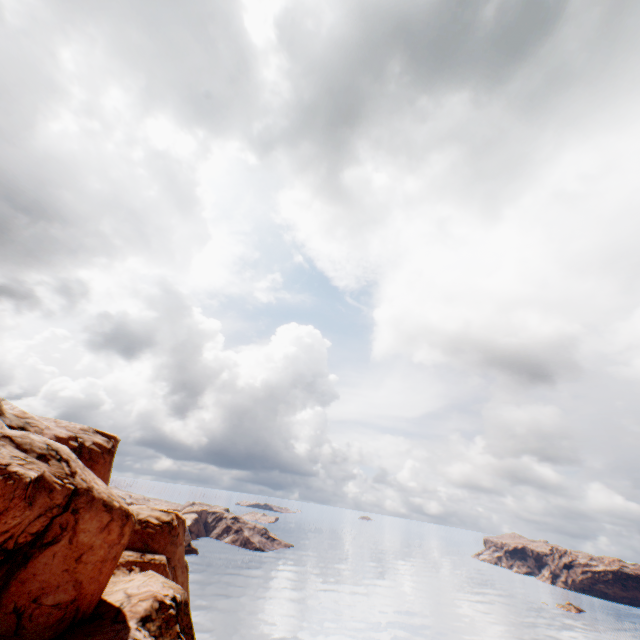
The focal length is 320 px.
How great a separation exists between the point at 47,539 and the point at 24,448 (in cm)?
684

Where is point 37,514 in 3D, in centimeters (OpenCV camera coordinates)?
(-1950, 1343, 2209)

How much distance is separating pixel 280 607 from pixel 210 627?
66.4 ft

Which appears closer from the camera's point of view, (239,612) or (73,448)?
(73,448)

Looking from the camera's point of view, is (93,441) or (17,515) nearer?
(17,515)

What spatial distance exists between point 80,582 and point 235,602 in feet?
214

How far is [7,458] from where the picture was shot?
2197cm

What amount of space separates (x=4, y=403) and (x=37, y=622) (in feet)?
60.2

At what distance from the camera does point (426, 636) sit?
230 ft

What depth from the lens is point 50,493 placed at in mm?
23078

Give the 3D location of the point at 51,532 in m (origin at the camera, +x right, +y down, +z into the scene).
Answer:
(-19.82, 15.69, 23.62)

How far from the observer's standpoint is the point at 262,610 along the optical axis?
7081cm

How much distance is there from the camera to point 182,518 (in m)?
51.9

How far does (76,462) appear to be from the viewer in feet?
93.1

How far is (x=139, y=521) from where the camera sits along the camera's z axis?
143 feet

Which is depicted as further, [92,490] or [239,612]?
[239,612]

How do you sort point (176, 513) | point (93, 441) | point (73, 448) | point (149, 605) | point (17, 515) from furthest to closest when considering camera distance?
point (176, 513)
point (93, 441)
point (73, 448)
point (149, 605)
point (17, 515)

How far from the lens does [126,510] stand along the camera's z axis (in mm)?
29578

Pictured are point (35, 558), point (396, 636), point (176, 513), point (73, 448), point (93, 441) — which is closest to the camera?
point (35, 558)

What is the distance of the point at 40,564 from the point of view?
898 inches

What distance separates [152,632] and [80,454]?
17.1m

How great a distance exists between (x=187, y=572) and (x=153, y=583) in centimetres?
2474

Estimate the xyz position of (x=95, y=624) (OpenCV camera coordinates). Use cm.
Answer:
(-1750, 2373, 2494)
